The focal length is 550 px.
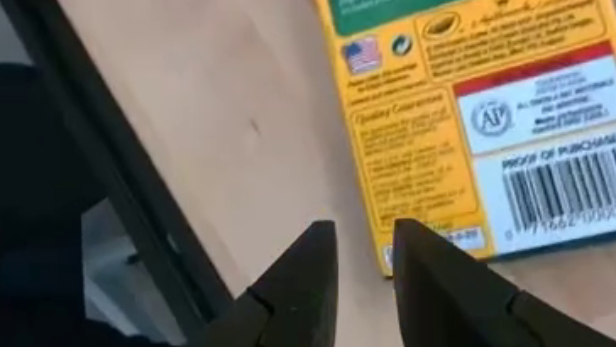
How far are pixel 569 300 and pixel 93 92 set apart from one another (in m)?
0.16

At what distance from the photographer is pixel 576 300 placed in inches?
5.43

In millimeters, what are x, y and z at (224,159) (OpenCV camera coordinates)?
(-26, -4, 174)

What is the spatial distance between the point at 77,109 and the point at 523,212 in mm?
149

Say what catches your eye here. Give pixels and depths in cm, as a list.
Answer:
- flat yellow crayon packet (491, 58): 14.2 cm

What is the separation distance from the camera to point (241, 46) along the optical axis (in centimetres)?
17.3

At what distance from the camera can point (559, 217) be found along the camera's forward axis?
13.5cm

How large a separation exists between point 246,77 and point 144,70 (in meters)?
0.04

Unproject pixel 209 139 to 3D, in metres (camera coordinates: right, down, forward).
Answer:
(-0.031, -0.011, 0.176)

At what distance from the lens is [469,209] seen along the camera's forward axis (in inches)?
5.60

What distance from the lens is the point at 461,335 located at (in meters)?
0.07

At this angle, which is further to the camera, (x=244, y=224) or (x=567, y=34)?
(x=244, y=224)

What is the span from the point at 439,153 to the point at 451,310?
77mm

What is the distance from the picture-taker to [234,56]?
6.86 inches

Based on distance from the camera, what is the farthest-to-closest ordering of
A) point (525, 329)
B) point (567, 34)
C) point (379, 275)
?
point (379, 275) > point (567, 34) > point (525, 329)

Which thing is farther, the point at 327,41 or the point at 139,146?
the point at 139,146

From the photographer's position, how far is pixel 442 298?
0.254 feet

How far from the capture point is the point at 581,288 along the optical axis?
0.451 ft
